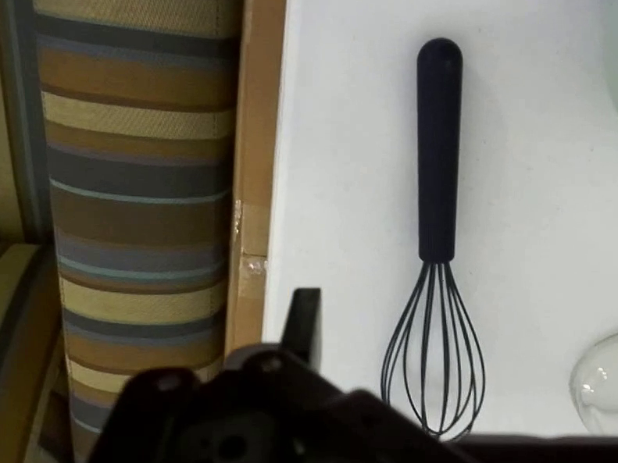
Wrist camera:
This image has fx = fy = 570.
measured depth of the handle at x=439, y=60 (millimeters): 296
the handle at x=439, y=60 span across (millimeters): 22
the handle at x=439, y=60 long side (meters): 0.13
